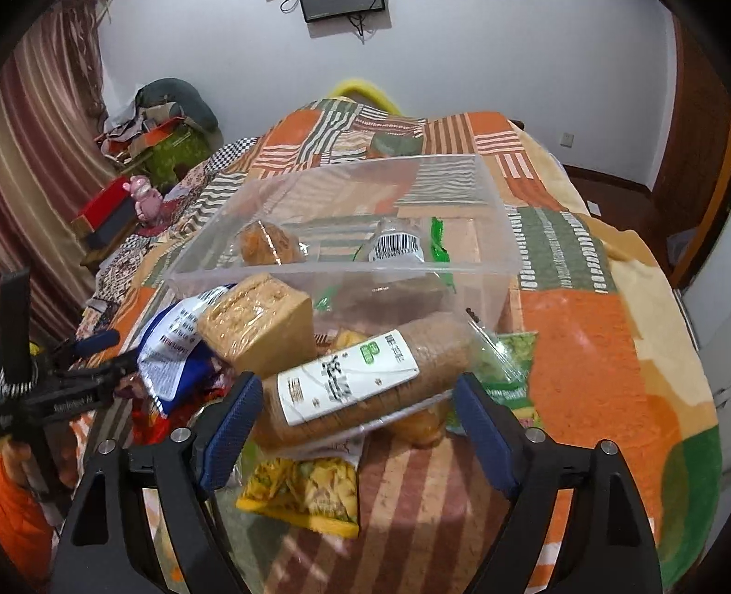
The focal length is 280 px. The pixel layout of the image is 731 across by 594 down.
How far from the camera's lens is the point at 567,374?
149 mm

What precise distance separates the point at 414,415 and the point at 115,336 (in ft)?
0.959

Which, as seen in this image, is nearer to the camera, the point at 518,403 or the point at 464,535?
the point at 464,535

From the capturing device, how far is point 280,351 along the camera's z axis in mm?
136

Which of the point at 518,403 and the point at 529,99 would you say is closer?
the point at 518,403

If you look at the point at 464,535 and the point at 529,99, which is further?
the point at 529,99

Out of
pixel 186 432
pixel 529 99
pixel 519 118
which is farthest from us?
pixel 519 118

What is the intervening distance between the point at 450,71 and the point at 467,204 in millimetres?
1366

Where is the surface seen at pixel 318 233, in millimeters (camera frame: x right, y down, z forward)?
(-52, -71, 311)

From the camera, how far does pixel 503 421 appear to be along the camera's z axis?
74mm

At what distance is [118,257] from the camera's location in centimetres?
66.6

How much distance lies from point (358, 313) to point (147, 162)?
5.548 feet

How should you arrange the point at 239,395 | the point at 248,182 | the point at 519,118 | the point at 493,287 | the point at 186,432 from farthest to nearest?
the point at 519,118 > the point at 248,182 > the point at 493,287 > the point at 239,395 > the point at 186,432

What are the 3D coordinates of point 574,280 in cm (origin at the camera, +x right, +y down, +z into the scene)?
(17.3, -1.5, 19.1)

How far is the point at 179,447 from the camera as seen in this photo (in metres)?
0.059

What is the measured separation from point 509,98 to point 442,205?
4.811 feet

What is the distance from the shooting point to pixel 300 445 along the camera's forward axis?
0.358 ft

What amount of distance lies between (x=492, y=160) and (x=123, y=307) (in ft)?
2.344

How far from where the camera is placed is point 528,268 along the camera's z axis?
0.215 m

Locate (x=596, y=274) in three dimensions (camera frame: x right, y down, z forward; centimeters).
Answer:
(20.0, -2.1, 18.7)

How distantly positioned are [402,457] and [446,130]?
682mm

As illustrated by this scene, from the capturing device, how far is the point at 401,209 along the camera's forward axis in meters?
0.307

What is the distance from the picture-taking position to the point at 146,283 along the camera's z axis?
1.196 feet
